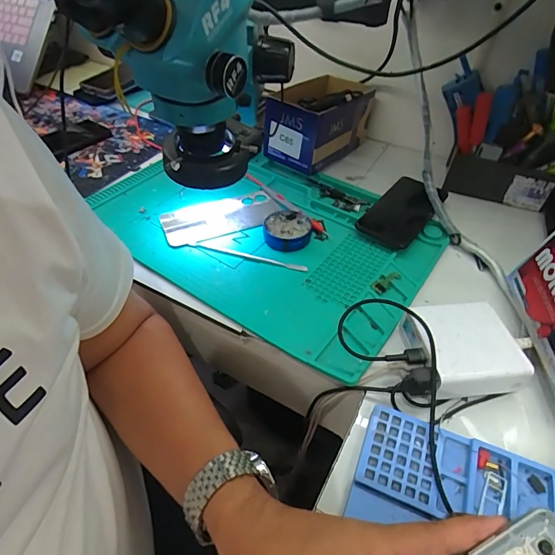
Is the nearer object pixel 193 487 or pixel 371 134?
pixel 193 487

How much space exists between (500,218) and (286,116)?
35.0 cm

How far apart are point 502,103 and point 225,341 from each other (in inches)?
19.53

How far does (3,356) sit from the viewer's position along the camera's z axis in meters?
0.193

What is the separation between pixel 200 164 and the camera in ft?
1.409

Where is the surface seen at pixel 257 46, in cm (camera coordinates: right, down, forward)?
(-2.4, -28.0, 47.7)

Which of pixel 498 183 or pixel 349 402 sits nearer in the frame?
pixel 349 402

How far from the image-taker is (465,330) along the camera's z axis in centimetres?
37.4

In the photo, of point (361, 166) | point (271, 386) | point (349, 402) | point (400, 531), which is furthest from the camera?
point (361, 166)

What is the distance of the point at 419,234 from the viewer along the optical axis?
1.698ft

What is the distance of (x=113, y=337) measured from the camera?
1.211ft

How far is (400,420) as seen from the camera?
1.115ft

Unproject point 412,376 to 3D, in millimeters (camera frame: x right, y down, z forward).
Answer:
(118, 87, 344)

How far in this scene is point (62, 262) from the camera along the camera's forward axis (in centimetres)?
22.2

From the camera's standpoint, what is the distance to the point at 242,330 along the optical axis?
0.416 metres

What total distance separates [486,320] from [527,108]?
337 millimetres

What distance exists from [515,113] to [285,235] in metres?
0.363

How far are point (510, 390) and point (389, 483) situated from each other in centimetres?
15.1

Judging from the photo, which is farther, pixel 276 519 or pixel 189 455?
pixel 189 455

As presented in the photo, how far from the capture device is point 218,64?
1.060ft

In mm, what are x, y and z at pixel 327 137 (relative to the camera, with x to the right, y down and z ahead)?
(76, -212, 597)

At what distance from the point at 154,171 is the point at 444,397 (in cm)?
52.8

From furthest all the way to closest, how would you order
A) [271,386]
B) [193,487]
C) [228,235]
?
1. [228,235]
2. [271,386]
3. [193,487]
